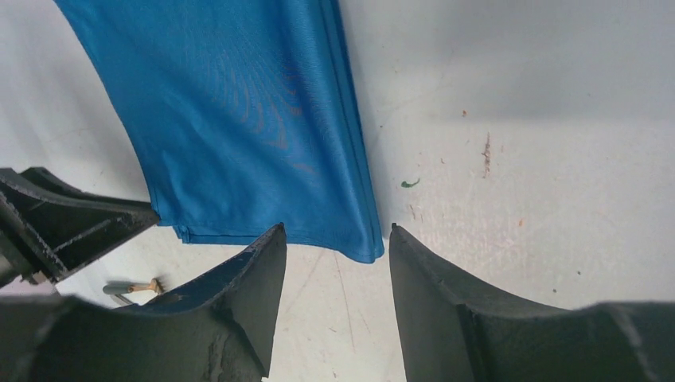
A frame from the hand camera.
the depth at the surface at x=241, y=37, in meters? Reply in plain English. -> The depth is 0.209 metres.
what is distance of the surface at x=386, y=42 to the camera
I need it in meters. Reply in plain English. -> 0.178 metres.
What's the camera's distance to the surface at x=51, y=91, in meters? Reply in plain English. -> I'd estimate 0.367 metres.
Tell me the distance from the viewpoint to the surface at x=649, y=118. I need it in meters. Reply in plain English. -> 0.140 metres or so.
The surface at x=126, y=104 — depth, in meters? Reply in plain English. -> About 0.305 metres.
